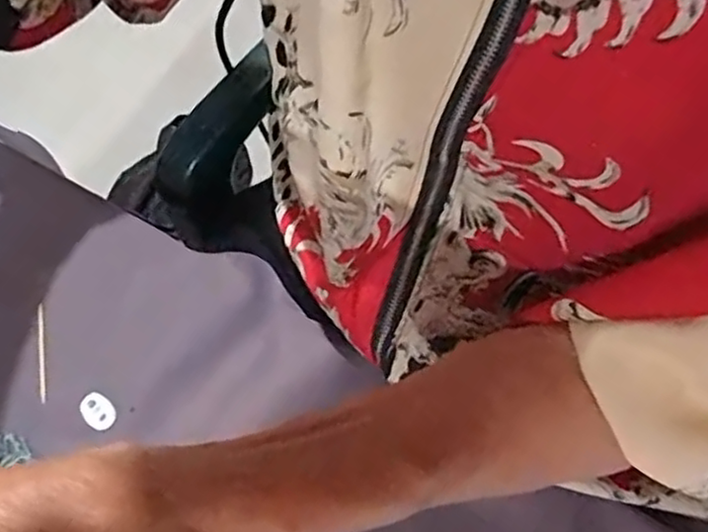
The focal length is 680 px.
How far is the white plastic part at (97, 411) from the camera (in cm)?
38.7
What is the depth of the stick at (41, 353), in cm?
40.2
